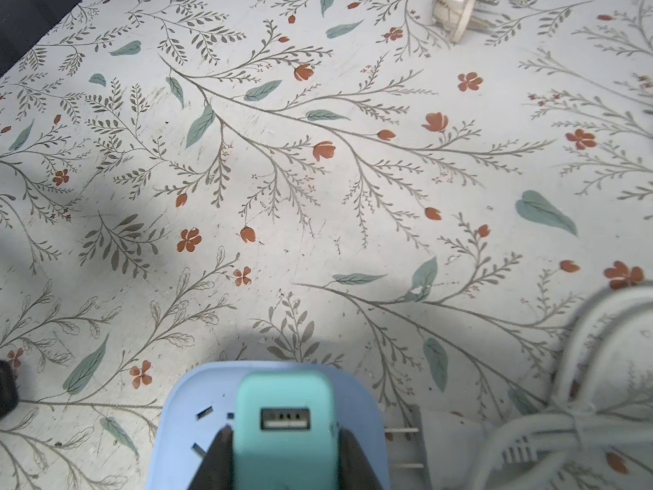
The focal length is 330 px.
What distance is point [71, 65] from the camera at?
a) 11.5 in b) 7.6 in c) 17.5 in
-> a
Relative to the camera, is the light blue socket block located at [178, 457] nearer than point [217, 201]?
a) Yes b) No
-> a
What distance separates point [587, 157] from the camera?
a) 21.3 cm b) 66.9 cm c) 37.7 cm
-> a
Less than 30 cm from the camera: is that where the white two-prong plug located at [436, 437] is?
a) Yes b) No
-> a
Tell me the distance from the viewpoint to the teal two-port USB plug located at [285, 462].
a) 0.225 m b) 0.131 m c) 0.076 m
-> c
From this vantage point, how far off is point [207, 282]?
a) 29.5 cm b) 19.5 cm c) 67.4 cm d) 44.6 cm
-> b
